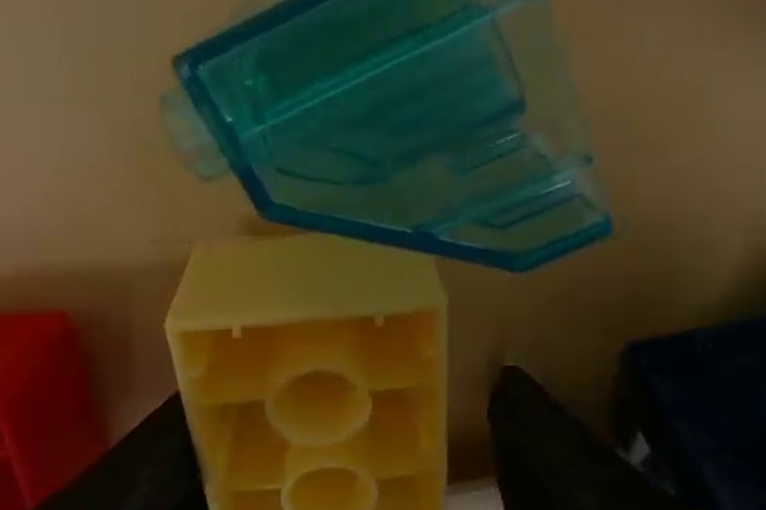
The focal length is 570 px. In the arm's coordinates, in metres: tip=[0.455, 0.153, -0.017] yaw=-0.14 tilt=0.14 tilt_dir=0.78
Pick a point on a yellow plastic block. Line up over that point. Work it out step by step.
Yellow plastic block: at (317, 385)
Going straight down, the gripper lands at: (359, 399)
Error right in the picture ≈ -0.007 m
Error up in the picture ≈ 0.016 m
Picture right, in the arm's axes = (cos(yaw), sin(yaw)) = (cos(-0.14), sin(-0.14)) = (0.990, -0.140)
Picture up, in the arm's axes = (-sin(yaw), cos(yaw)) = (0.140, 0.990)
Move = error right × picture right + error up × picture up = -0.007 × (0.990, -0.140) + 0.016 × (0.140, 0.990) = (-0.005, 0.017) m
New position = tip + move = (0.455, 0.153) + (-0.005, 0.017) = (0.450, 0.170) m
Distance to move = √((-0.005)² + 0.017²) = 0.018 m
Lined up to begin with (within 0.02 m)? 0.018 < 0.02, so yes
